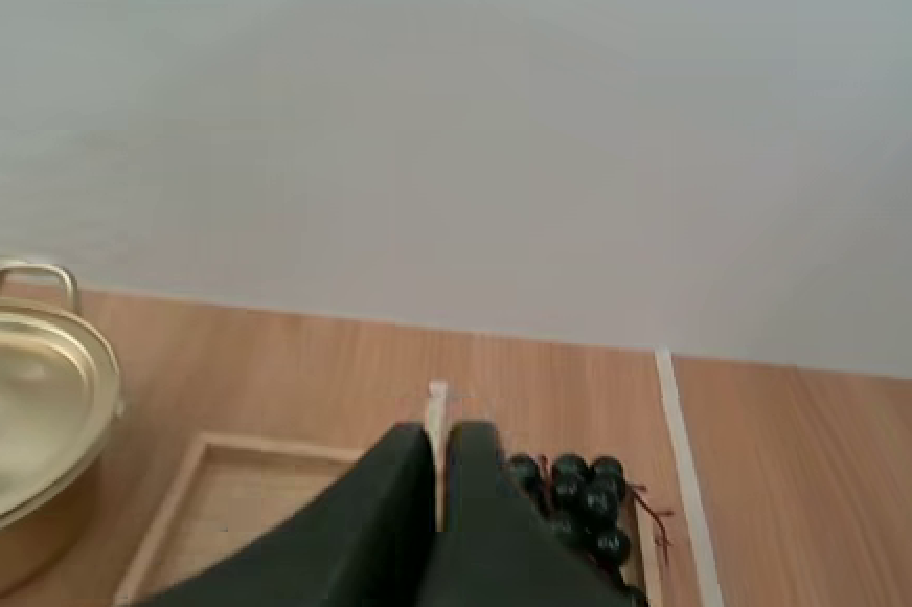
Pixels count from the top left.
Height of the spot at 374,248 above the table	0.064 metres
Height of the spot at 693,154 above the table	0.164 metres
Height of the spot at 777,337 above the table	0.024 metres
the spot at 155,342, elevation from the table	0.000 metres
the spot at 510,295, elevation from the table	0.036 metres
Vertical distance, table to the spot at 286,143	0.138 metres
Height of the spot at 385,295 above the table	0.024 metres
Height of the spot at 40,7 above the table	0.209 metres
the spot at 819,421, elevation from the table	0.000 metres
